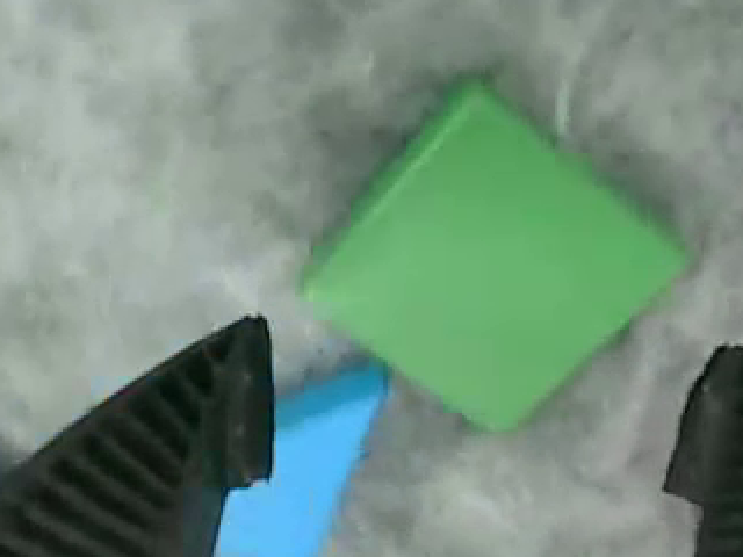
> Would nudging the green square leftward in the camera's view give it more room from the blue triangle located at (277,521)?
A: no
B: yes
A
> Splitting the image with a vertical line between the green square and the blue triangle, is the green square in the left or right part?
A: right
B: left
A
